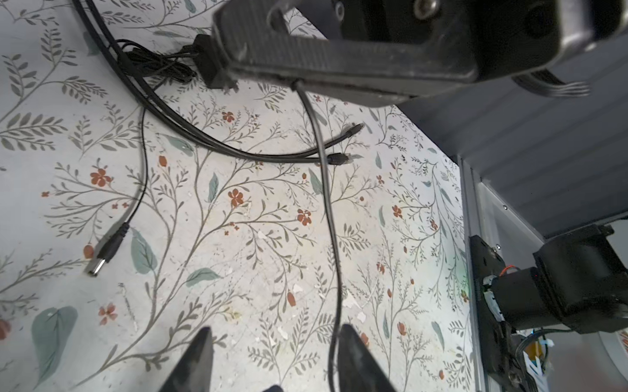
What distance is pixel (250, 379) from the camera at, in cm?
20 cm.
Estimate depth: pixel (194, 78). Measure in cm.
29 cm.
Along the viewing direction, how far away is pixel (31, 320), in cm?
14 cm.
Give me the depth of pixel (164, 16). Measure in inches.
12 in.
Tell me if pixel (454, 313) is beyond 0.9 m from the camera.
Nope.
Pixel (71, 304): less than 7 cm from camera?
Nope.
